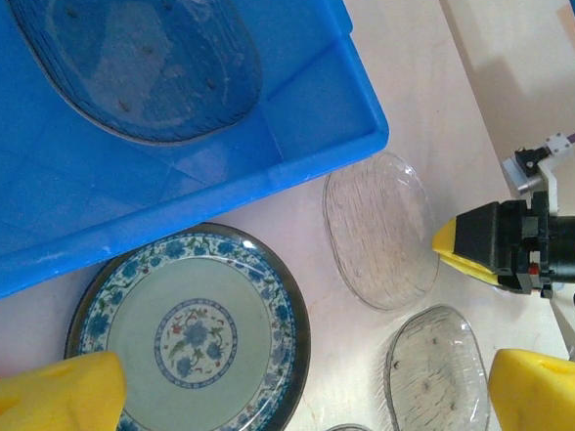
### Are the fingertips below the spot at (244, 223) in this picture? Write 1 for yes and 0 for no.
1

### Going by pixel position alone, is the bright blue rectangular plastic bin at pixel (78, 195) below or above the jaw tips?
above

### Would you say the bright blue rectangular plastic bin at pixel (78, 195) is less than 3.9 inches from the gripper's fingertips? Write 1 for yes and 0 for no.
0

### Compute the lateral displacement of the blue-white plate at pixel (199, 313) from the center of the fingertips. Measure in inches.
left 2.6 inches

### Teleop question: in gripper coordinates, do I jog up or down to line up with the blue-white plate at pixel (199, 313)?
down

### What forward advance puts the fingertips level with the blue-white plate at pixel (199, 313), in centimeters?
about 12.6 centimeters

